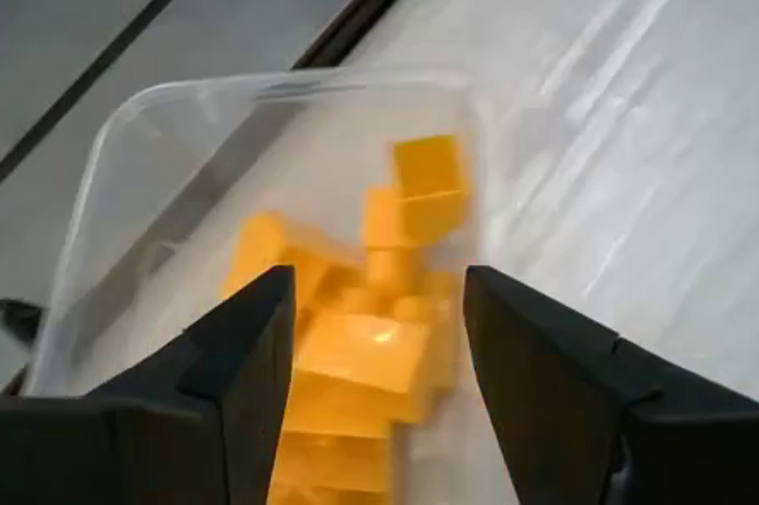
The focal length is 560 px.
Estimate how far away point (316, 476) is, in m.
0.287
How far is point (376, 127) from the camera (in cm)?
40.4
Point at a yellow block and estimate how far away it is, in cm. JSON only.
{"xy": [432, 177], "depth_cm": 24.1}
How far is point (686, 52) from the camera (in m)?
0.364
